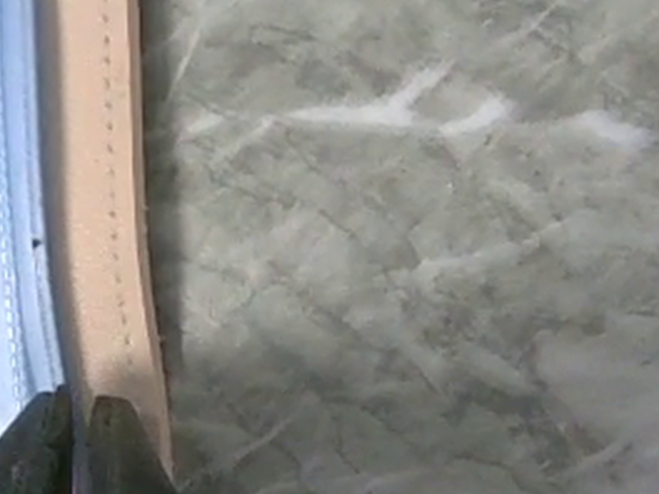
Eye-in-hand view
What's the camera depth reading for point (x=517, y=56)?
13.4 cm or so.

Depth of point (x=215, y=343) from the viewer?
Depth: 14.8 cm.

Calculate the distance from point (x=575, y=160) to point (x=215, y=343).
It's about 5.1 cm.

